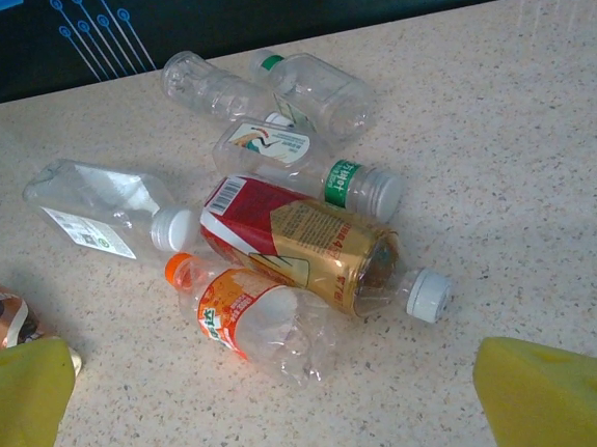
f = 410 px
The camera sees the red-and-gold bottle seen at <306, 241> at a depth of 26.9 cm.
Aligning the TCP with the green-label bottle seen at <311, 158> requires a shift to the right.
Moving straight along its axis, the tool tip reaches the level of the orange-label bottle seen at <254, 318> after 12.8 cm.
Taken left-right from the claw, the orange-label bottle seen at <254, 318> is located 0.9 cm to the left.
